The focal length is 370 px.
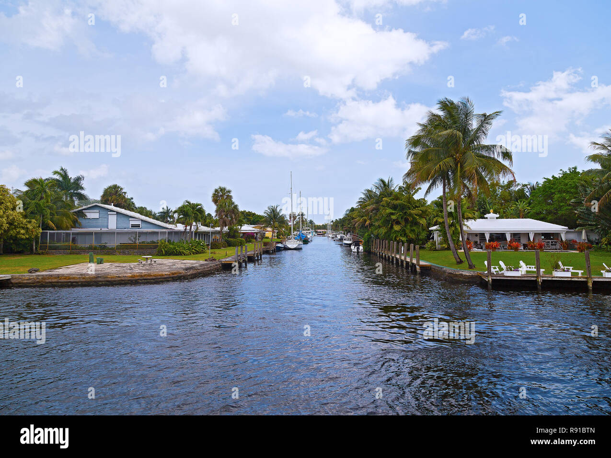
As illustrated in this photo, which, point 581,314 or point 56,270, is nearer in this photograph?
point 581,314

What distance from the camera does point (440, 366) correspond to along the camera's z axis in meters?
10.1

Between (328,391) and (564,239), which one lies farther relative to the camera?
(564,239)

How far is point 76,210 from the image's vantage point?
4749 centimetres

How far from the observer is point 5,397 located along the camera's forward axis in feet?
27.0

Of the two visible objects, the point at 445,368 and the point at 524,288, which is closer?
the point at 445,368

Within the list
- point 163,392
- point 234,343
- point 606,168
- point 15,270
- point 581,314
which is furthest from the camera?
point 606,168

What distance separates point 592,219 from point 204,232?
169 ft

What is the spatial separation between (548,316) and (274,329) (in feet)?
38.3

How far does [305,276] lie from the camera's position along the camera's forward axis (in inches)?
1252

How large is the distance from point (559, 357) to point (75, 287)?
25.4 m

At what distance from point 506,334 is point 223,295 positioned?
14.9 m

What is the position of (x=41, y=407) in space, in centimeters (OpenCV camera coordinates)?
(-551, 374, 778)

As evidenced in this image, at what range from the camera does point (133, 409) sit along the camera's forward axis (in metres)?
7.65

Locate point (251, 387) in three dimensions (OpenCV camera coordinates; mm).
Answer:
(-1265, 3737, 8749)

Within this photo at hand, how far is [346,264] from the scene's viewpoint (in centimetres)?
4435

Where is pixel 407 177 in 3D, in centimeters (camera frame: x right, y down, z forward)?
(896, -447, 3248)

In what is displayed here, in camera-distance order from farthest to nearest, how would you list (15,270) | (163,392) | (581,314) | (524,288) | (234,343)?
(15,270), (524,288), (581,314), (234,343), (163,392)

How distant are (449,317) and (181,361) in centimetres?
1096

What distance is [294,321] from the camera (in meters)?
15.6

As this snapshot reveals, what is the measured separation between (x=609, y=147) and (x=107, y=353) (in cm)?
4440

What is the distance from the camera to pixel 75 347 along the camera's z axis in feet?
38.5

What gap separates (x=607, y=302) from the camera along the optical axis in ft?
60.3
